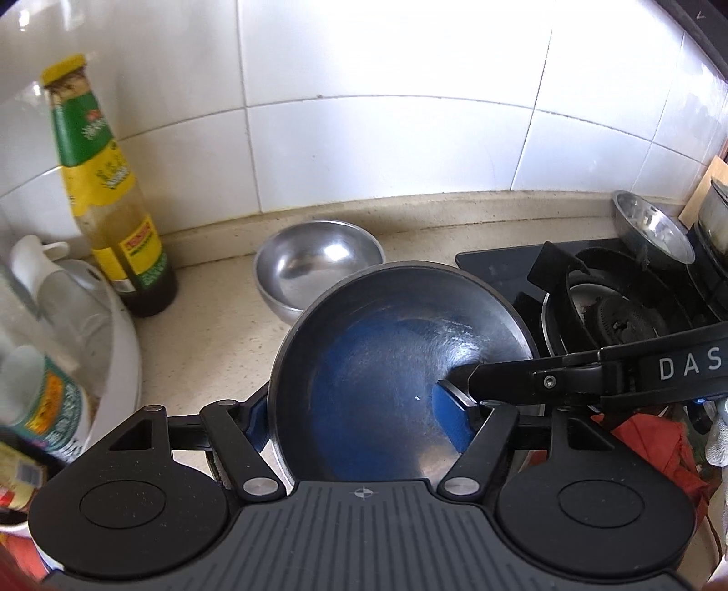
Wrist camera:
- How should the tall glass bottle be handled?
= Grip it firmly around the body and keep it upright, since glass can break if it is dropped.
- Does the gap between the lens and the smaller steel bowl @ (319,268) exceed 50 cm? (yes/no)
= No.
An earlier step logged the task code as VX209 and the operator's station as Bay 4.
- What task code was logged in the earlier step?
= VX209
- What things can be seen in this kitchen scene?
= There are metal bowls, a tall bottle with a yellow cap, a white basket of containers, a black stove, a red cloth and a black gripper.
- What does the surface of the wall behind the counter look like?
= Glossy white tiles with thin dark joints
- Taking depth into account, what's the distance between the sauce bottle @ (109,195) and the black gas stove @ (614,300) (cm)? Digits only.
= 49.7
